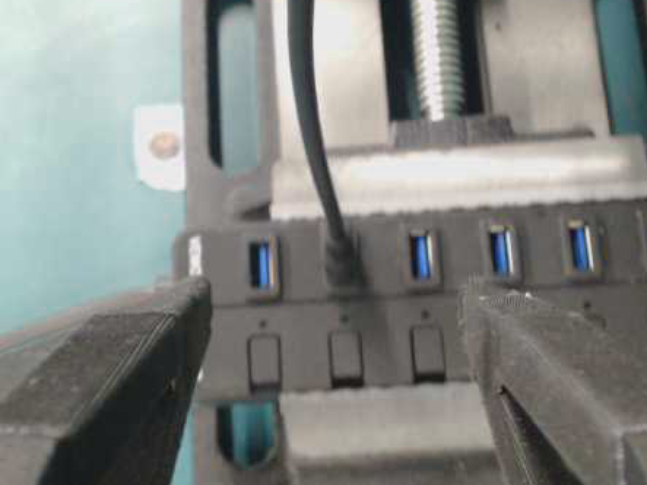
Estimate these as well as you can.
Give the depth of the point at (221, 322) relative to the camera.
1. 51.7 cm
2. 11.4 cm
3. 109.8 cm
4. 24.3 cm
4.

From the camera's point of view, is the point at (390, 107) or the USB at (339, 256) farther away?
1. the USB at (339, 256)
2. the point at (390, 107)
2.

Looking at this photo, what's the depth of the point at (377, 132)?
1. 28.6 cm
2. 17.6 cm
1.

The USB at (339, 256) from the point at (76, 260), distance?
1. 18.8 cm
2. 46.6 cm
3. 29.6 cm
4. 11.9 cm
4.

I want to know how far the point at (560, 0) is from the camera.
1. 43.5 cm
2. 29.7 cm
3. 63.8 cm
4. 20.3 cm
2.

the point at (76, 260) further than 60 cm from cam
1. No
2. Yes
1.

